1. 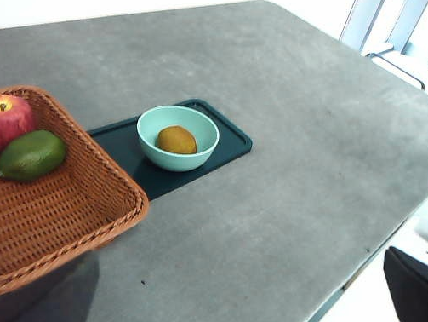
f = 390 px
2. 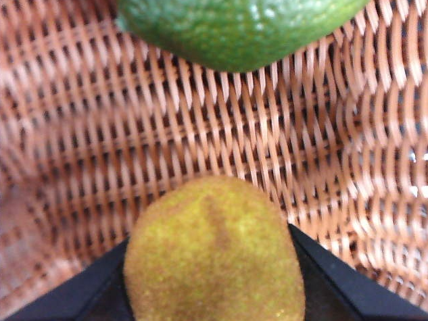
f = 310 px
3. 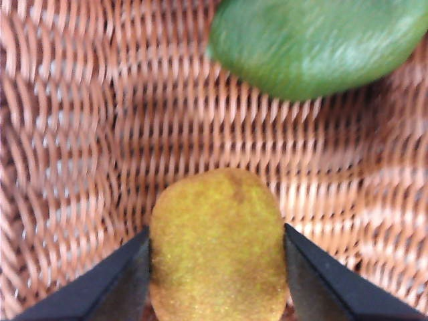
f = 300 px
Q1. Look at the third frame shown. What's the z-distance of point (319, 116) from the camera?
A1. 154 mm.

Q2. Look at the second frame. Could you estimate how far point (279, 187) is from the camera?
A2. 135 mm.

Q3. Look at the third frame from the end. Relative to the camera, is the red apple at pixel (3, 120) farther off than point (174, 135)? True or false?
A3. False.

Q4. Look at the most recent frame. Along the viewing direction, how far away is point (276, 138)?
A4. 159 mm.

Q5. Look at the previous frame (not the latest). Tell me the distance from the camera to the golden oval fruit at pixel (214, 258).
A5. 81 mm.

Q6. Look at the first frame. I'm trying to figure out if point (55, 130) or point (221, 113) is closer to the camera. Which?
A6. Point (55, 130).

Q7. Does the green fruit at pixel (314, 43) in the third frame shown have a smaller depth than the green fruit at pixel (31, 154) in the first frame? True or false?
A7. True.

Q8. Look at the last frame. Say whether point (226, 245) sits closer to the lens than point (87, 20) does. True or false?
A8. True.

